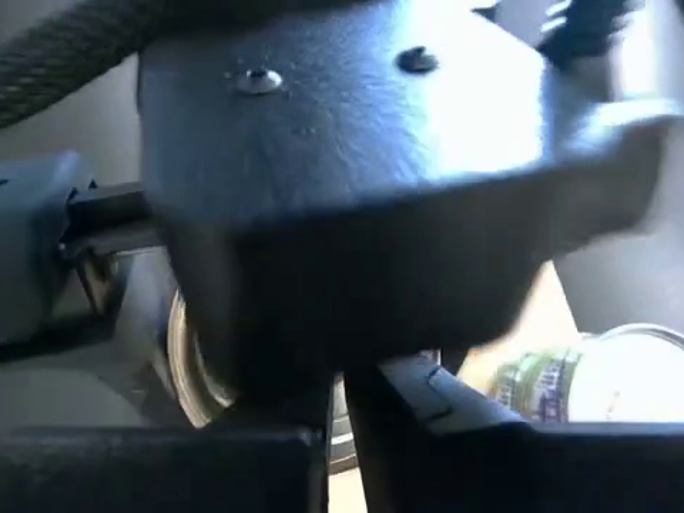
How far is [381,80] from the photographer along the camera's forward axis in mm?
67

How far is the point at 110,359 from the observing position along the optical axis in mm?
114

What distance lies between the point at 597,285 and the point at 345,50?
1.106 feet

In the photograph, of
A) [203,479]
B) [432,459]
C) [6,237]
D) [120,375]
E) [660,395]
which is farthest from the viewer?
[660,395]

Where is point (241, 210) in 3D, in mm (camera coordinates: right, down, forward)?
(-11, -5, 51)

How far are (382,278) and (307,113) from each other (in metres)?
0.025

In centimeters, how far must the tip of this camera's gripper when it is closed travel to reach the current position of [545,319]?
21.0

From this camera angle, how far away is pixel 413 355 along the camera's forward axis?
67 millimetres

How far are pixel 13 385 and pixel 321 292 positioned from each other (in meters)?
0.266

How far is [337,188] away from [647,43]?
19.86 inches

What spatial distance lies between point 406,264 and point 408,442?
24mm

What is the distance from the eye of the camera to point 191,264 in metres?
0.054

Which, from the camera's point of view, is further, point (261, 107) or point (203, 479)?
point (261, 107)

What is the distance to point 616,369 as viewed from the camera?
0.210 m

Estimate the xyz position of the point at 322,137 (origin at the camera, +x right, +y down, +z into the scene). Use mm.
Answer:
(-3, -15, 59)

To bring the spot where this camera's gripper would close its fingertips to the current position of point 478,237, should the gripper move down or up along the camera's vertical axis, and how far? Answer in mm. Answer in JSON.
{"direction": "up", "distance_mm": 21}

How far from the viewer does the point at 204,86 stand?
0.068 meters

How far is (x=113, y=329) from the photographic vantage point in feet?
0.358

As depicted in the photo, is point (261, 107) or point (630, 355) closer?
point (261, 107)

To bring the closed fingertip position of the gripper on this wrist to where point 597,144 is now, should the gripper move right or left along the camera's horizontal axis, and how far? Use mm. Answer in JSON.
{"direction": "right", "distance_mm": 29}

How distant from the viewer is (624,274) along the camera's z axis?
0.360 m

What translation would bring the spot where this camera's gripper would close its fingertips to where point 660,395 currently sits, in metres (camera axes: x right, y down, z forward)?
(0.136, 0.041, 0.101)

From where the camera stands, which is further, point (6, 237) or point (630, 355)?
point (630, 355)

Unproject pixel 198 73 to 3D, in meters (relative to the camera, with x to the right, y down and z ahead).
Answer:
(-0.023, -0.029, 0.071)

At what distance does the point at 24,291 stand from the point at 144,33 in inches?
2.33

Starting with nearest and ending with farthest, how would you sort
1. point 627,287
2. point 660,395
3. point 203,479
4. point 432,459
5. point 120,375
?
point 203,479 < point 432,459 < point 120,375 < point 660,395 < point 627,287

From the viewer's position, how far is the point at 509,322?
0.224ft
